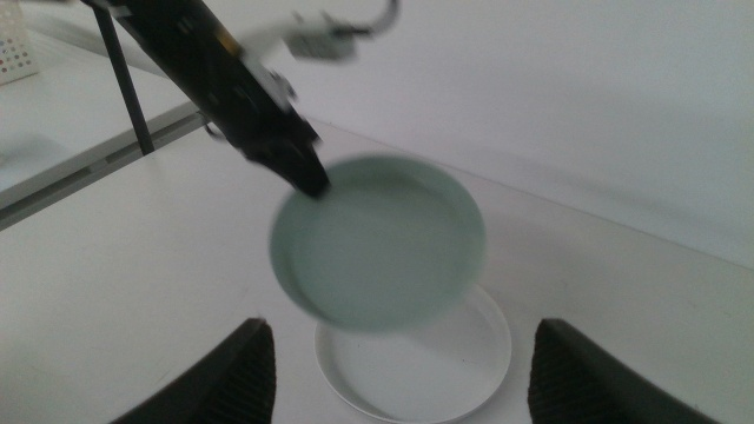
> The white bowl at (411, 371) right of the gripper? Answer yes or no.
Yes.
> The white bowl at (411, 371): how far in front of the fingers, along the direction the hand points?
Approximately 310 millimetres.
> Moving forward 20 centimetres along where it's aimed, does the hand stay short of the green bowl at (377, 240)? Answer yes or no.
Yes.
